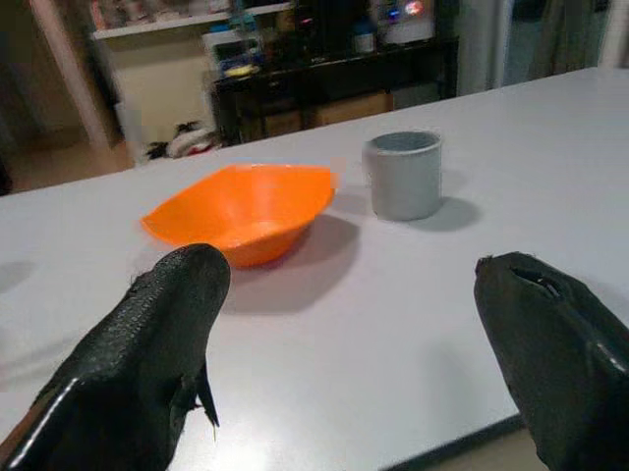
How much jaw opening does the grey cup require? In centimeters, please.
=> Around 7.6 cm across.
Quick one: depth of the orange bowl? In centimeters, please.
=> It's 46.3 cm away.
